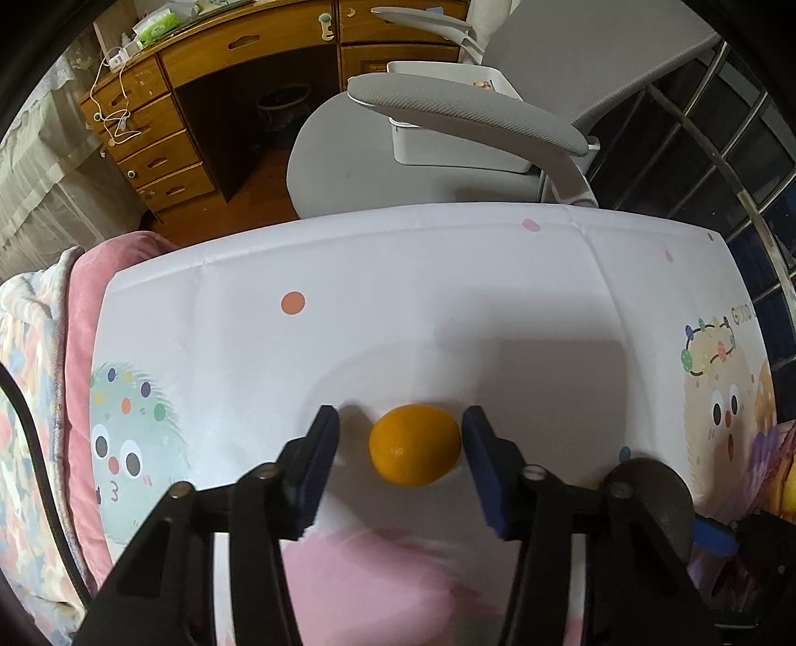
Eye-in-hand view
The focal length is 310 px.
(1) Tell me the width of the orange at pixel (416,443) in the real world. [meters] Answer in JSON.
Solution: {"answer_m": 0.034}
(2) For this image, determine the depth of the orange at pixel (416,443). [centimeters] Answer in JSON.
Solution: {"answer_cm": 10.2}
